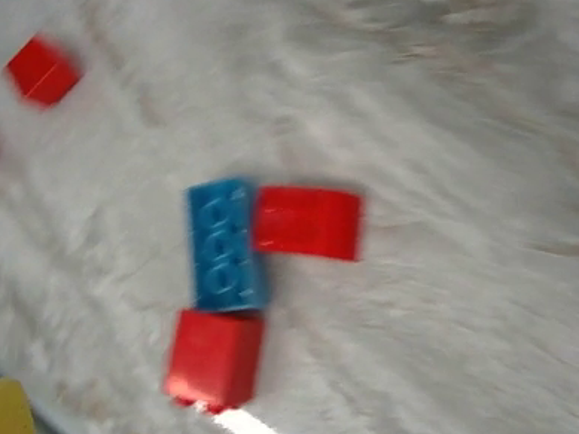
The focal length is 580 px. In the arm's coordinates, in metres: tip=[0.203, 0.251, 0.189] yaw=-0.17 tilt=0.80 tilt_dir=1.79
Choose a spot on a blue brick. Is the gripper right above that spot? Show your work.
Blue brick: pixel (228, 268)
Where the gripper would land: (462, 367)
Offset right in the image ≈ -0.101 m
Offset up in the image ≈ 0.047 m
Image right, in the arm's axes = (cos(yaw), sin(yaw)) = (cos(-0.17), sin(-0.17)) = (0.986, -0.169)
Image up, in the arm's axes = (-sin(yaw), cos(yaw)) = (0.169, 0.986)
Move = offset right × image right + offset up × image up = -0.101 × (0.986, -0.169) + 0.047 × (0.169, 0.986) = (-0.092, 0.063) m
New position = tip + move = (0.203, 0.251) + (-0.092, 0.063) = (0.111, 0.314) m
Distance to move = √((-0.092)² + 0.063²) = 0.112 m
Lined up (within 0.02 m)? 0.112 ≥ 0.02, so no
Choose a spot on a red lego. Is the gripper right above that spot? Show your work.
Red lego: pixel (298, 220)
Where the gripper would land: (462, 367)
Offset right in the image ≈ -0.066 m
Offset up in the image ≈ 0.067 m
Image right, in the arm's axes = (cos(yaw), sin(yaw)) = (cos(-0.17), sin(-0.17)) = (0.986, -0.169)
Image up, in the arm's axes = (-sin(yaw), cos(yaw)) = (0.169, 0.986)
Move = offset right × image right + offset up × image up = -0.066 × (0.986, -0.169) + 0.067 × (0.169, 0.986) = (-0.054, 0.077) m
New position = tip + move = (0.203, 0.251) + (-0.054, 0.077) = (0.149, 0.328) m
Distance to move = √((-0.054)² + 0.077²) = 0.094 m
Lined up (within 0.02 m)? 0.094 ≥ 0.02, so no
